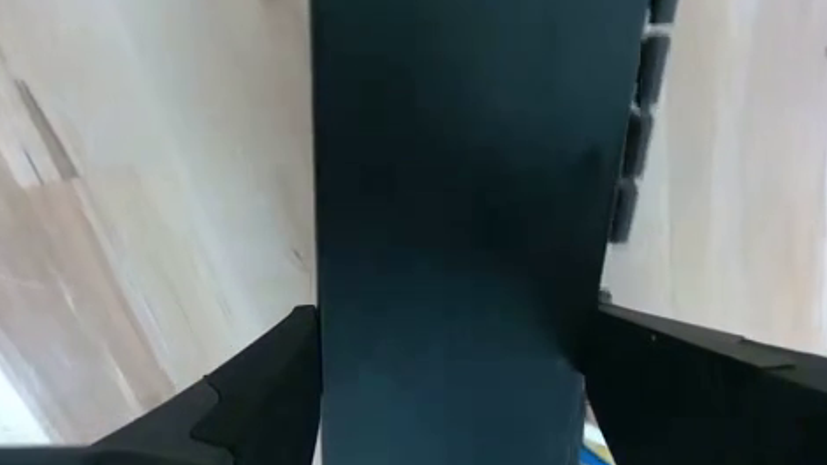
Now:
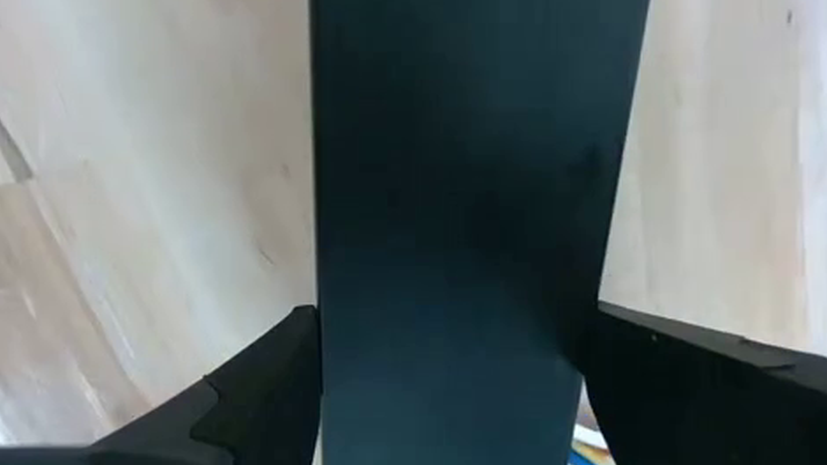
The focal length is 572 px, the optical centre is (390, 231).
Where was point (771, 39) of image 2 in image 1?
[808, 73]
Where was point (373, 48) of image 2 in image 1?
moved
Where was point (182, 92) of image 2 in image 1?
[228, 102]
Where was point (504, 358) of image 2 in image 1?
moved
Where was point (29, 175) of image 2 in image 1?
[73, 173]
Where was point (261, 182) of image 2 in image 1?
[301, 191]
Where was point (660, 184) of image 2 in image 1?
[689, 207]
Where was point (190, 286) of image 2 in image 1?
[226, 286]
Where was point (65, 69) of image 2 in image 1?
[115, 75]
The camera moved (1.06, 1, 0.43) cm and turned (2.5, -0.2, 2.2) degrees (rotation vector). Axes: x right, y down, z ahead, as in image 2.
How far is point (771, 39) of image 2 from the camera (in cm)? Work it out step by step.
Match in image 1: (808, 73)
Lens distortion: small
With the camera's turn undone = (808, 73) rotated by (-2.5, 0.2, -2.2) degrees = (800, 83)
Disparity in y = 83 - 39 = 44 px
Pixels from centre = 83 - 231 = -148 px
Depth = (focal length * move down - pixels from centre * move ahead) / disparity = (572 * 1 - (-148) * 0.43) / 44 = (572 - (-63.64)) / 44 = 635.64 / 44 = 14.4 cm
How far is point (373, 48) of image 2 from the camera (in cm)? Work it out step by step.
Match in image 1: it moved, so can't triangulate
Estimated depth ≈ 8.3 cm
